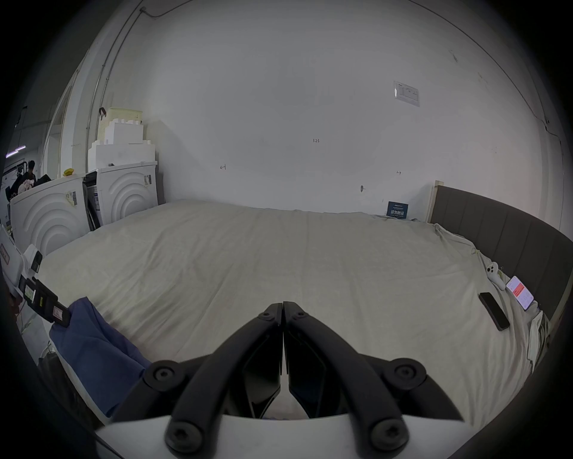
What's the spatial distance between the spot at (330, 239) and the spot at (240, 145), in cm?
88 cm
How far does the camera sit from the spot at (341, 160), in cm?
102 cm
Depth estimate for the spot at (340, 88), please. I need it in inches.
33 in
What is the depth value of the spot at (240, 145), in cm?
105 cm
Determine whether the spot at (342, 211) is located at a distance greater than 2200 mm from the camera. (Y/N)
N
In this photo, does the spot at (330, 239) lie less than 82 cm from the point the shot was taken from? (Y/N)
Y
